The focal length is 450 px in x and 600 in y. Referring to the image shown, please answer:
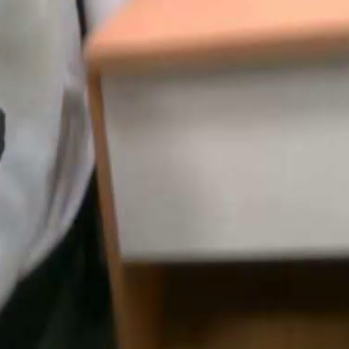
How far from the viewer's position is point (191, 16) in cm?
40.6

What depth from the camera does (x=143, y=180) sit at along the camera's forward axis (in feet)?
1.368

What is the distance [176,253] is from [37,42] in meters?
0.232

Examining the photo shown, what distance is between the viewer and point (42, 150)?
10.90 inches

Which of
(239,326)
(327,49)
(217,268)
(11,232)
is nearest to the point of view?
(11,232)

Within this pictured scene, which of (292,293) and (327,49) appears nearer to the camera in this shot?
(327,49)

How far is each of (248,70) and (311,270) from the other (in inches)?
17.90

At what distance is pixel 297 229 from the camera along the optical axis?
0.416m

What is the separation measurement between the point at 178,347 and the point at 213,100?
362 mm

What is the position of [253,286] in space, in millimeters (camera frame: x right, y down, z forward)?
(124, 131, 743)

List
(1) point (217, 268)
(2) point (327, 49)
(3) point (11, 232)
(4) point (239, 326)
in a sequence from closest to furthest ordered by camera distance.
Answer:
(3) point (11, 232), (2) point (327, 49), (4) point (239, 326), (1) point (217, 268)

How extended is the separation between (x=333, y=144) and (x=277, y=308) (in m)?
0.359

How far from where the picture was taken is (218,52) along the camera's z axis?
0.353m

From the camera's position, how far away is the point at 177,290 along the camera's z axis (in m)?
0.749

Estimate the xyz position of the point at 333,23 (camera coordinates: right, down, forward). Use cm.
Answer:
(11.7, -8.5, 33.7)

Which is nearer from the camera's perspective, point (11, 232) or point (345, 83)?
point (11, 232)

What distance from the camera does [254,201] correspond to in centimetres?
41.2

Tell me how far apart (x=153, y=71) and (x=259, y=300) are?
0.423 meters

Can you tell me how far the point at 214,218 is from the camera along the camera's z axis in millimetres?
422

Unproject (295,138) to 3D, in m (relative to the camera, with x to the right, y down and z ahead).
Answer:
(0.101, -0.023, 0.389)

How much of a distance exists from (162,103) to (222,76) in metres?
0.053

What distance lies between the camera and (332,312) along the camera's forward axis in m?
0.685
